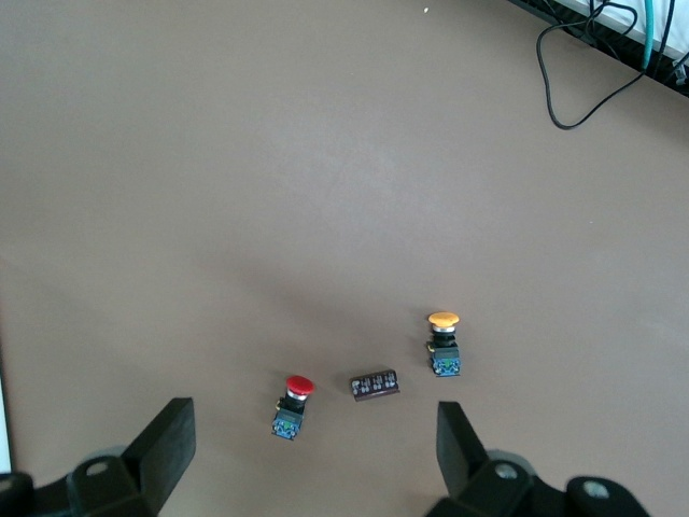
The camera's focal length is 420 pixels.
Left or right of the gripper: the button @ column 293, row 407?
Left.
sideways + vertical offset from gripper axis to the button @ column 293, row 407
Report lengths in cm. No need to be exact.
Left 6 centimetres and down 18 centimetres.
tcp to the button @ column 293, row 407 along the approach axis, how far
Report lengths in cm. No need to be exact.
37 centimetres.
